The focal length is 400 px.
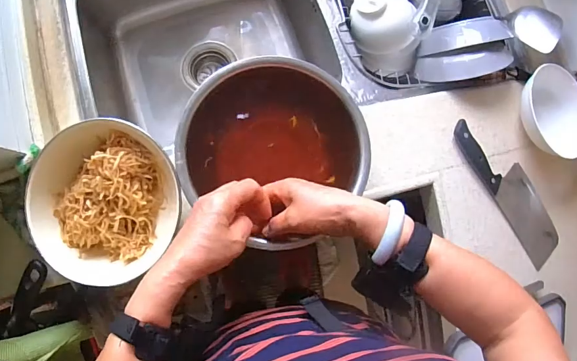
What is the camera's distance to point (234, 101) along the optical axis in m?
0.489

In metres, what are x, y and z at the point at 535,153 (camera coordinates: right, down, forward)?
(0.412, -0.056, 0.576)

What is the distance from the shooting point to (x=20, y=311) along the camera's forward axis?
0.491 metres

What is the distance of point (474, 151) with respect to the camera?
1.852 feet

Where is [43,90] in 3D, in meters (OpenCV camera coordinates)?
(-0.352, -0.144, 0.507)

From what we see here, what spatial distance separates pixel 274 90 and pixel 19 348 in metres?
0.468

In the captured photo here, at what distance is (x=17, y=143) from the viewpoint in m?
0.426

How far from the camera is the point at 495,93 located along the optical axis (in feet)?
1.933

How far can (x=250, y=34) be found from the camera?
787 millimetres

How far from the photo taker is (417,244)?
384 millimetres

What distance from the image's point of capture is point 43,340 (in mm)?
442

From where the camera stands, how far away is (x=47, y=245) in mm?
437

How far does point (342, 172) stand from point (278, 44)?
1.253 feet

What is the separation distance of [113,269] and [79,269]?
4.4 cm

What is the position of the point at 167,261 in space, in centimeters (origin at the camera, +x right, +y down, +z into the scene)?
(-11.1, 7.5, 35.6)
